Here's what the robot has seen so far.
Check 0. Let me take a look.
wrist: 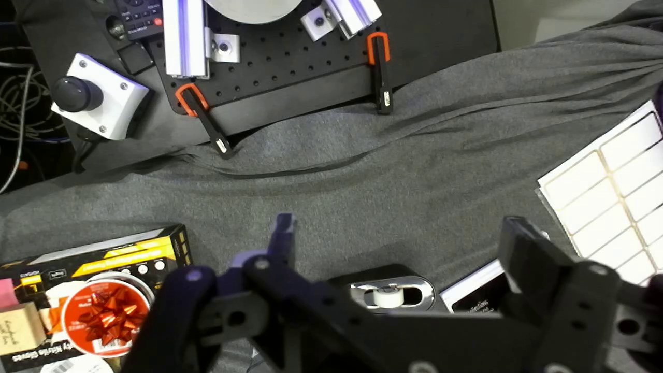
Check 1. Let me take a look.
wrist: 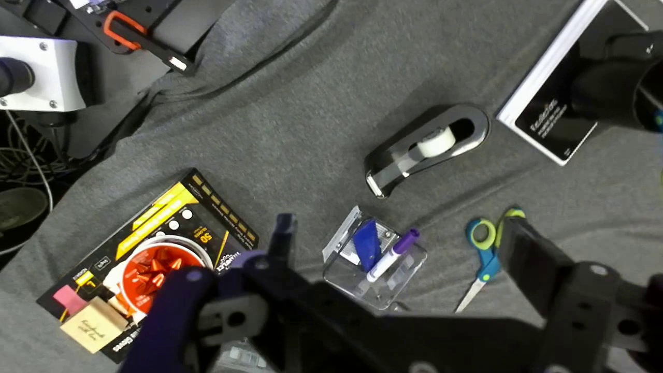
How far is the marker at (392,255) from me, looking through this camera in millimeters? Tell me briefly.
Estimated at 477 mm.
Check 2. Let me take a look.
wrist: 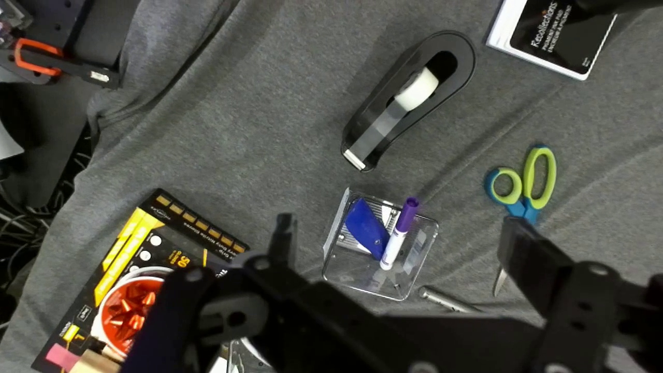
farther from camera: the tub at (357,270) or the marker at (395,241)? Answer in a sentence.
I'd go with the tub.
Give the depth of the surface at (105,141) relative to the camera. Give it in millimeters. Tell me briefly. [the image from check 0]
Around 512 mm.
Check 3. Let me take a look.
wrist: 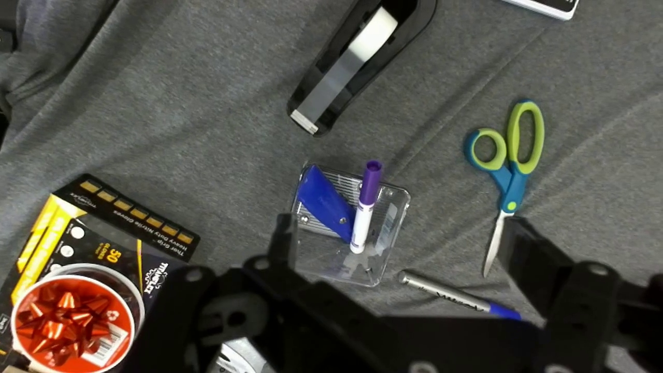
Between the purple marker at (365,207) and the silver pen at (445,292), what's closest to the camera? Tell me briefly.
The purple marker, by the look of it.
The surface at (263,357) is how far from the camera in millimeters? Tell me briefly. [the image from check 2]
Maybe 110 mm.
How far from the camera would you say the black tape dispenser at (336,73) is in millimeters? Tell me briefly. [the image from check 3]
Roughly 325 mm.
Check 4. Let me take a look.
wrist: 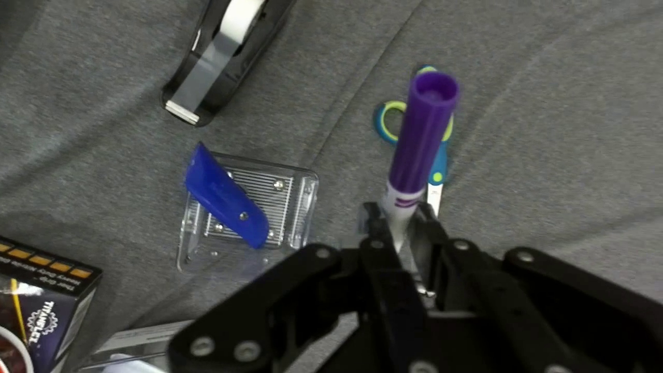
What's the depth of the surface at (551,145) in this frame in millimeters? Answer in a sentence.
The depth is 434 mm.
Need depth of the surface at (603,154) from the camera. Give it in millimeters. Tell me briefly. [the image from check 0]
Somewhere near 603 mm.
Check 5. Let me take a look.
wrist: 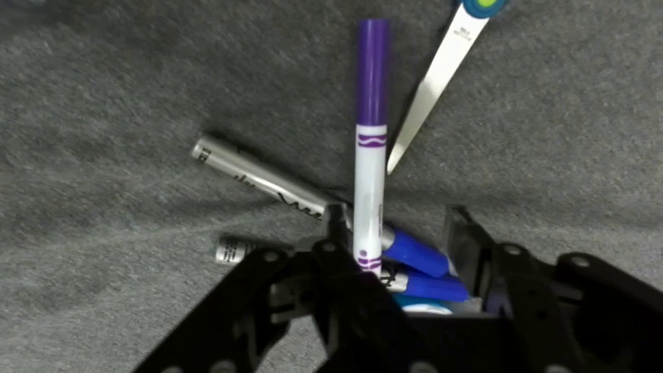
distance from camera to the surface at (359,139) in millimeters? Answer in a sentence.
It's roughly 182 mm from the lens.
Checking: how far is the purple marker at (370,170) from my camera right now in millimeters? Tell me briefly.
Roughly 185 mm from the viewpoint.
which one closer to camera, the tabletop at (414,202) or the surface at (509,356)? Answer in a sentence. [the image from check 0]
The surface at (509,356) is the nearer one.
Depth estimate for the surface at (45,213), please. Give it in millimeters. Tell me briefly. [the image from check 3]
About 334 mm.
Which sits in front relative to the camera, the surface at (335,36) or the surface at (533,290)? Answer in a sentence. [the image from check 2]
The surface at (533,290) is closer.
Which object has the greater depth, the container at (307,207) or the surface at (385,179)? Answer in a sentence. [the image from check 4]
The more distant is the surface at (385,179).
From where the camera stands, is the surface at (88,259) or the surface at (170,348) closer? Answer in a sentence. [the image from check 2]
The surface at (170,348) is closer to the camera.
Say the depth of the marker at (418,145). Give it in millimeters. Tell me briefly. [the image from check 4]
Depth: 122 mm.
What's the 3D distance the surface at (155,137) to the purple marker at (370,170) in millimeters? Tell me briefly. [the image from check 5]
Looks like 103 mm.
